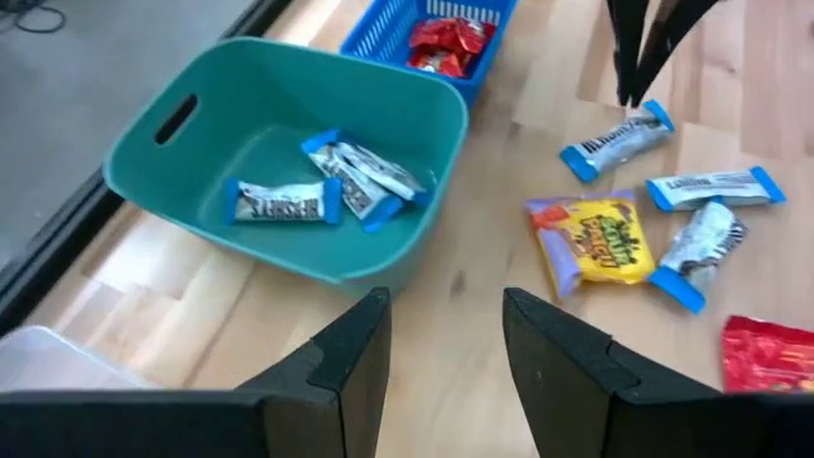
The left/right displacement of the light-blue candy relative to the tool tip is 15 cm right.
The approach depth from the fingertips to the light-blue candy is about 22 cm.
